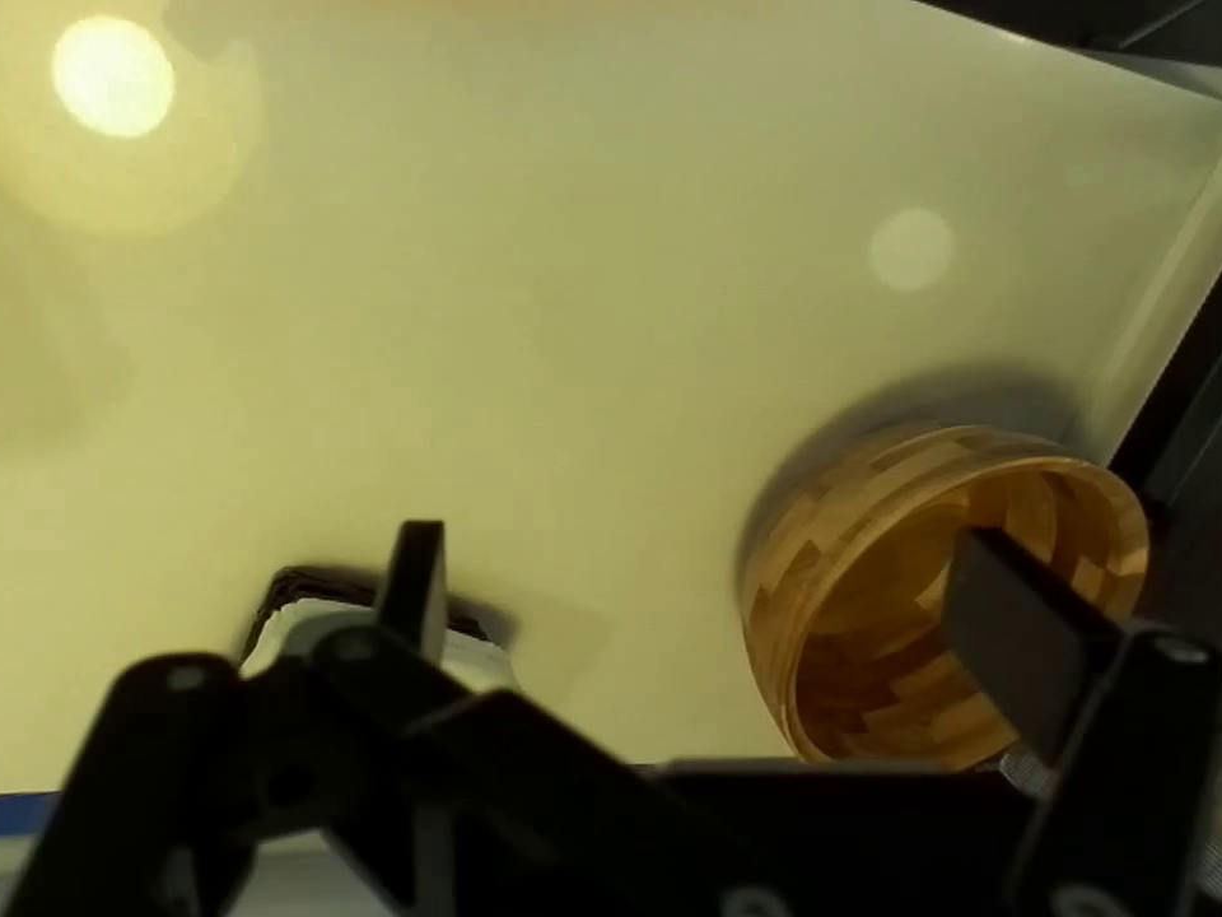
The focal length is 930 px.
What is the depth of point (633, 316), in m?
0.615
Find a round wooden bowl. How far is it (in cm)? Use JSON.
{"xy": [872, 696], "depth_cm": 76.5}
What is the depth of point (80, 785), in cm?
9.0
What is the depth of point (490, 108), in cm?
52.3
